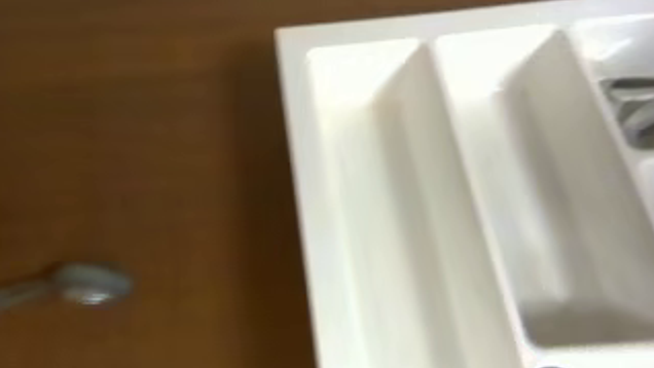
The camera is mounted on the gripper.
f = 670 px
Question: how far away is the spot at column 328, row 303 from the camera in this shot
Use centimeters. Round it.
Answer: Maybe 33 cm.

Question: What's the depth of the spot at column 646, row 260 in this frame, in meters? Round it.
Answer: 0.36 m, roughly.

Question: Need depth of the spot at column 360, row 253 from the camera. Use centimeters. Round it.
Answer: The spot at column 360, row 253 sits about 40 cm away.

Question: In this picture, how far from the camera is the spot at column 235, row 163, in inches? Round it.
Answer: It's roughly 17 in from the lens.

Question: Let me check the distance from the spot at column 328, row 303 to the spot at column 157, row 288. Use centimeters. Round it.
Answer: Roughly 11 cm.

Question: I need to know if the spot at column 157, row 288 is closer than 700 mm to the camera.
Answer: yep

